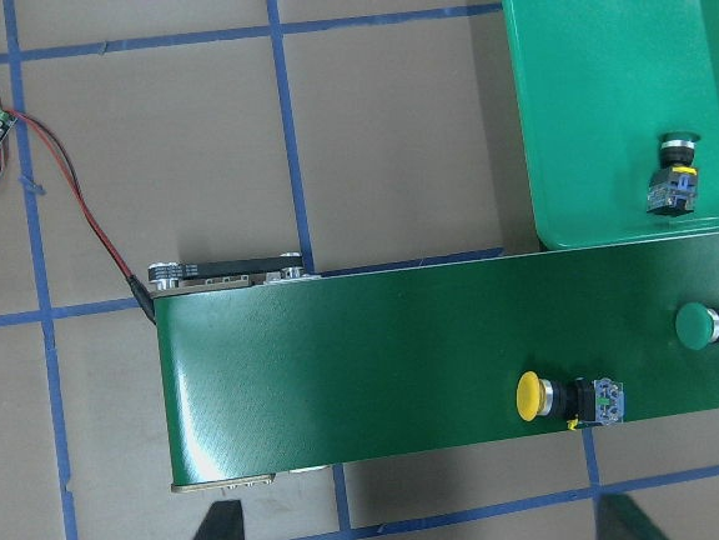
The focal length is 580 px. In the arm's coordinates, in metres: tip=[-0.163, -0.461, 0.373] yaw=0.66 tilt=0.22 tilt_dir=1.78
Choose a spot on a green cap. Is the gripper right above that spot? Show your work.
Green cap: pixel (693, 324)
Going straight down, the gripper lands at: (354, 406)
Error right in the image ≈ 0.279 m
Error up in the image ≈ 0.061 m
Image right, in the arm's axes = (cos(yaw), sin(yaw)) = (cos(0.66), sin(0.66)) = (0.790, 0.613)
Image up, in the arm's axes = (-sin(yaw), cos(yaw)) = (-0.613, 0.790)
Move = error right × image right + error up × image up = 0.279 × (0.790, 0.613) + 0.061 × (-0.613, 0.790) = (0.183, 0.219) m
New position = tip + move = (-0.163, -0.461) + (0.183, 0.219) = (0.020, -0.242) m
Distance to move = √(0.183² + 0.219²) = 0.285 m
Lined up (within 0.02 m)? 0.285 ≥ 0.02, so no
